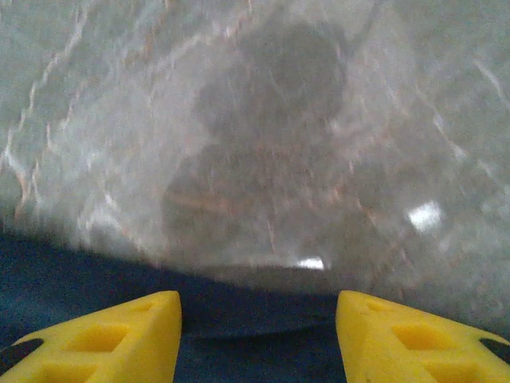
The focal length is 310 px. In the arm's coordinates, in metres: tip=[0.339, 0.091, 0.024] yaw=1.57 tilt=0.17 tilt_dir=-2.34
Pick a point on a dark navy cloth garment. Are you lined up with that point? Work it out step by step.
Dark navy cloth garment: at (245, 335)
Spot straight below the gripper: (262, 288)
Gap right in the picture ~ -0.006 m
Gap up in the picture ~ -0.018 m
Picture right, in the arm's axes = (cos(yaw), sin(yaw)) = (cos(1.57), sin(1.57)) = (0.001, 1.000)
Picture up, in the arm's axes = (-sin(yaw), cos(yaw)) = (-1.000, 0.001)
Move = gap right * picture right + gap up * picture up = -0.006 * (0.001, 1.000) + (-0.018) * (-1.000, 0.001) = (0.018, -0.006) m
Goal = tip + move = (0.339, 0.091) + (0.018, -0.006) = (0.357, 0.085) m
Distance to move = sqrt(0.018**2 + (-0.006)**2) = 0.019 m
Lined up (within 0.02 m)? 0.019 < 0.02, so yes
